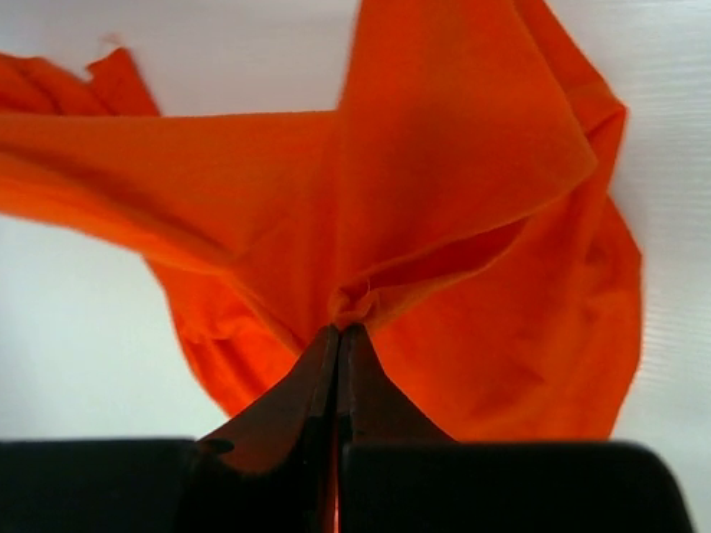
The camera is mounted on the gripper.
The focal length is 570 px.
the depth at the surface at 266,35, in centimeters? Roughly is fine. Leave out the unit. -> 34
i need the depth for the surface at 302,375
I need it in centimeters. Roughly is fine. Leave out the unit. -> 11
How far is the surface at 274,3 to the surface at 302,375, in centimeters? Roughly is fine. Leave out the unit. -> 28
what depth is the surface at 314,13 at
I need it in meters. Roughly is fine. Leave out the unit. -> 0.32
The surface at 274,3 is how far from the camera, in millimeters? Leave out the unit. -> 327
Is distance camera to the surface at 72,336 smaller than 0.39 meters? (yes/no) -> No.
